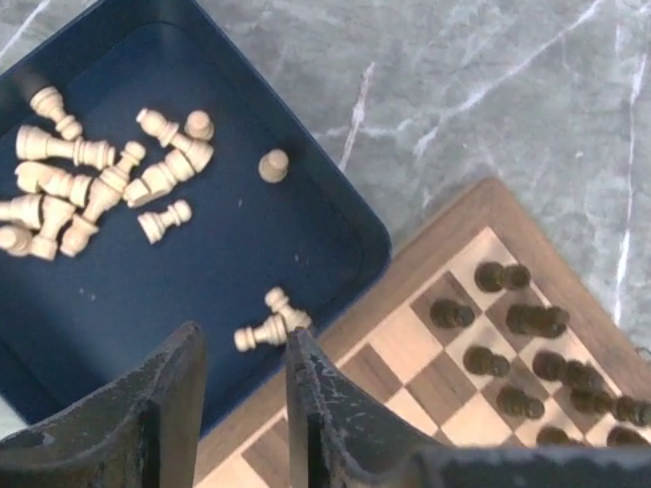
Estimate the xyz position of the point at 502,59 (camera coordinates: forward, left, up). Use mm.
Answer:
(360, -104, 110)

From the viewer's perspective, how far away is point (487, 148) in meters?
0.354

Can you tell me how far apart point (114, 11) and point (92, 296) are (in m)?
0.144

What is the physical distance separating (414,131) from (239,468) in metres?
0.212

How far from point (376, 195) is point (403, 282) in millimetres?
56

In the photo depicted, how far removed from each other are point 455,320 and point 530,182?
0.366 ft

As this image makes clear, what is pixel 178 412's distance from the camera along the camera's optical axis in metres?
0.098

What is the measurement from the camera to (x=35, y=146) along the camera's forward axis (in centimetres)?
28.3

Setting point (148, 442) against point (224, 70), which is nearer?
point (148, 442)

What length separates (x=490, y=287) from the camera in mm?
315

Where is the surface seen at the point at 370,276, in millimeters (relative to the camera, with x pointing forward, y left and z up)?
(292, -21, -17)

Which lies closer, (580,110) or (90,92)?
(90,92)

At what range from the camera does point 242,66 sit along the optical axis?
27.6 cm

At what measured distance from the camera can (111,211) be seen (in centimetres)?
30.3

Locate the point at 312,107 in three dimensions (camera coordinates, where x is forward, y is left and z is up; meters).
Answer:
(0.333, 0.008, 0.078)

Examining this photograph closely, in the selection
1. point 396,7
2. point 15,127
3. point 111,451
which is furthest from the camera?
point 396,7

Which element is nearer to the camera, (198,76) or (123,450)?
(123,450)

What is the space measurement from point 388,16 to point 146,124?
157 millimetres

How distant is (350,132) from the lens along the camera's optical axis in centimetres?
33.7

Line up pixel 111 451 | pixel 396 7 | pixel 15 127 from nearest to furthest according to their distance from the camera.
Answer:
pixel 111 451
pixel 15 127
pixel 396 7

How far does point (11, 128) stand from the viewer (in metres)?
0.293

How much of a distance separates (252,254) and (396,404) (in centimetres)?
11.2

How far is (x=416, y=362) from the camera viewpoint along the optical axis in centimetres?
31.1
